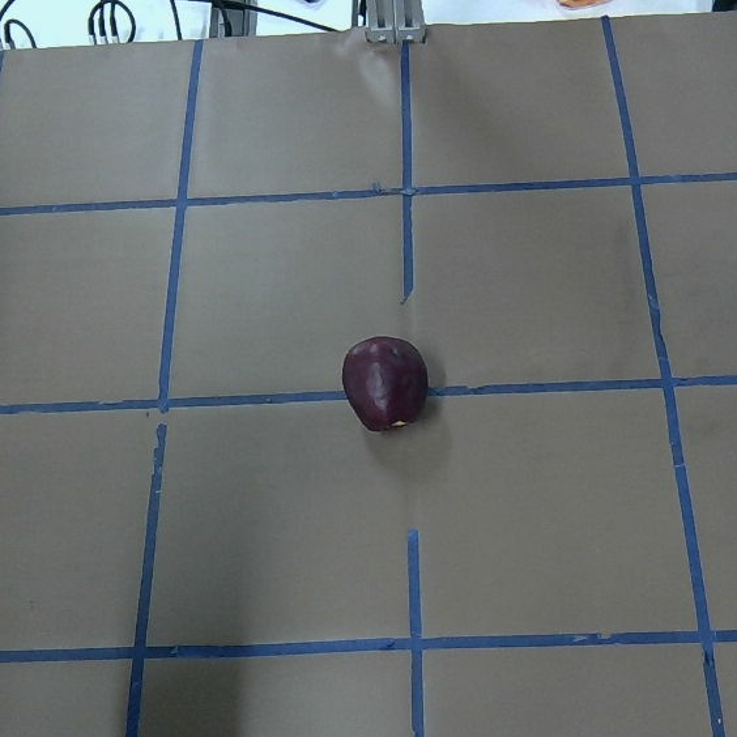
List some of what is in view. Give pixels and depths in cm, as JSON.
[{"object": "aluminium frame post", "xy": [393, 9], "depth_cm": 102.3}]
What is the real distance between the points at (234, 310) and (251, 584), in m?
0.29
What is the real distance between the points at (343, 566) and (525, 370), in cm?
25.9
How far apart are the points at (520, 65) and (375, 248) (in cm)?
29.3
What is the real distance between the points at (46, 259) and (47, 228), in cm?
4.0
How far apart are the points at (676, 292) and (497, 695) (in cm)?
43.4
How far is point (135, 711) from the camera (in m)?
0.77
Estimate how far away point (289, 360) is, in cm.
90.6
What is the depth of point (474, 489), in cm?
83.9
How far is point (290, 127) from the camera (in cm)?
103.2
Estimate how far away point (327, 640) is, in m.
0.79
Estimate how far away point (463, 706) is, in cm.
76.5
